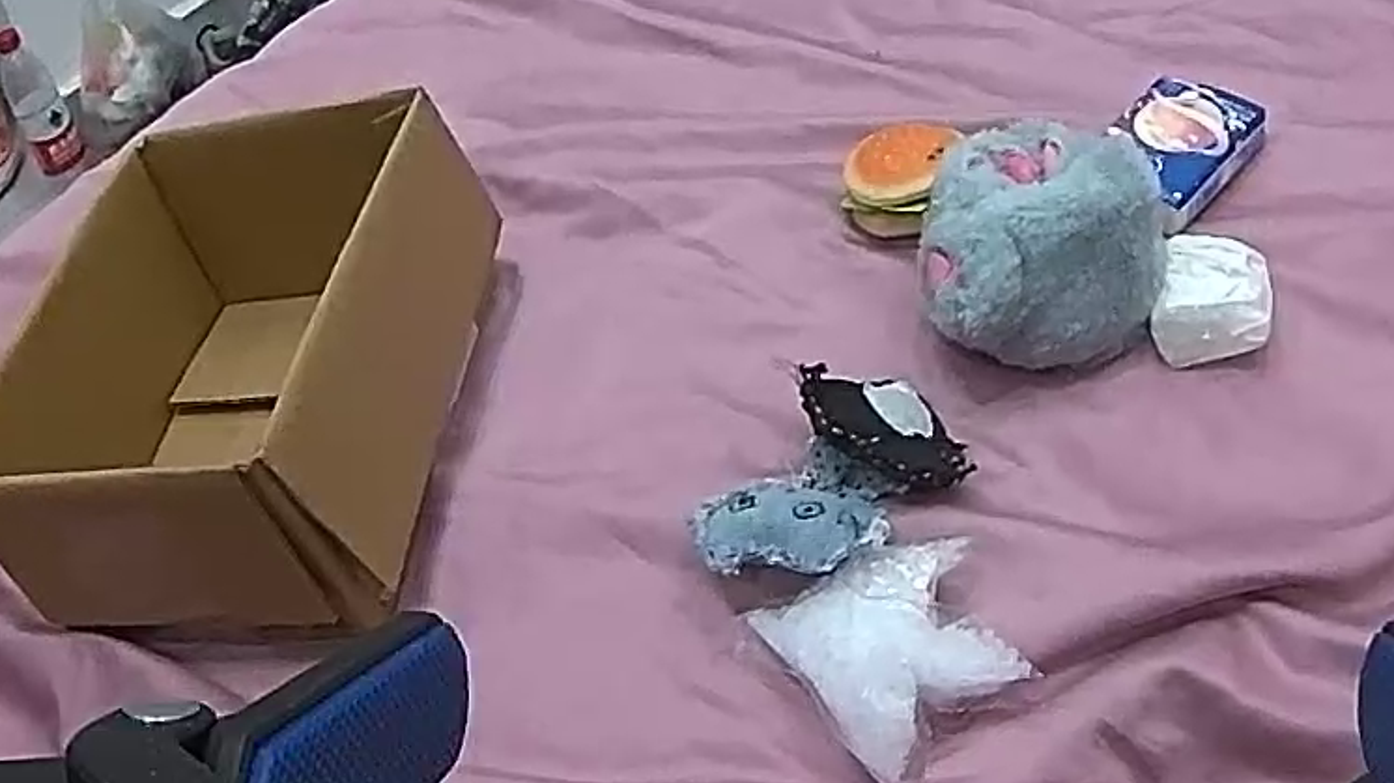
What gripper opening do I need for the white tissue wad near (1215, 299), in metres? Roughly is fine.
0.04 metres

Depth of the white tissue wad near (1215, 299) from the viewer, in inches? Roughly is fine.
18 inches

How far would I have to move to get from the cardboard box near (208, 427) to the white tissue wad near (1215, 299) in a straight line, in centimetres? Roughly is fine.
39 centimetres

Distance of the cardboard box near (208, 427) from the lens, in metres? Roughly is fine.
0.50 metres

